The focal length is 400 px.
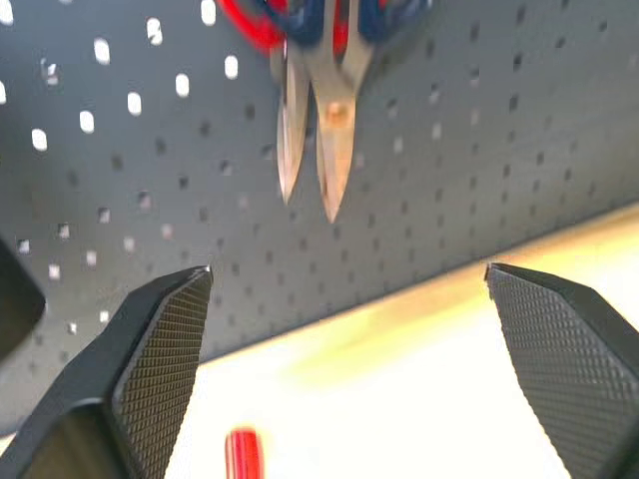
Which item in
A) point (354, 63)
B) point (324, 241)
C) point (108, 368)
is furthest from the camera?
point (324, 241)

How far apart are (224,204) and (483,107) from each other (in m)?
0.144

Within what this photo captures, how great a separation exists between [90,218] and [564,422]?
20.0 cm

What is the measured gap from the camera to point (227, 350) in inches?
10.95

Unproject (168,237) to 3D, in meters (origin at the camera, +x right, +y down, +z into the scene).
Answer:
(-0.079, -0.002, 0.206)

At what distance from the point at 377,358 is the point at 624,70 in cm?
21.6

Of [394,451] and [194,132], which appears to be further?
[394,451]

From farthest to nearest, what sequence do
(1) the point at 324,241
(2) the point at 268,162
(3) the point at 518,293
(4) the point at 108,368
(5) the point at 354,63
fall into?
(1) the point at 324,241 > (2) the point at 268,162 > (5) the point at 354,63 > (3) the point at 518,293 > (4) the point at 108,368

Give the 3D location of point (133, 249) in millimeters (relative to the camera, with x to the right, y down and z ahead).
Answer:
(-97, 5, 206)

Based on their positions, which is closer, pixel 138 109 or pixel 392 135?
pixel 138 109

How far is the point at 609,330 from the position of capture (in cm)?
6.5

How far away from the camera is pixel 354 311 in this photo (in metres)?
0.279

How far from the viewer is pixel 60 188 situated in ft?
0.578

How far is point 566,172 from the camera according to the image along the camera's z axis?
0.251 metres

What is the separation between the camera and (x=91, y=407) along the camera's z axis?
5.6cm

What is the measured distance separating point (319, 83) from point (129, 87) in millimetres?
77

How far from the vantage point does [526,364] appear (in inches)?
3.38

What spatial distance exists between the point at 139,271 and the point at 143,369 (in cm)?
16.6

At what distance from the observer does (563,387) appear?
7.3 centimetres

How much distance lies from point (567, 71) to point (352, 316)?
0.192 m

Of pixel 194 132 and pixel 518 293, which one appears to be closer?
pixel 518 293

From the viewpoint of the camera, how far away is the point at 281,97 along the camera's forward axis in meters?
0.171

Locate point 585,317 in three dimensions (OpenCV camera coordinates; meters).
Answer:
(0.047, 0.014, 0.069)
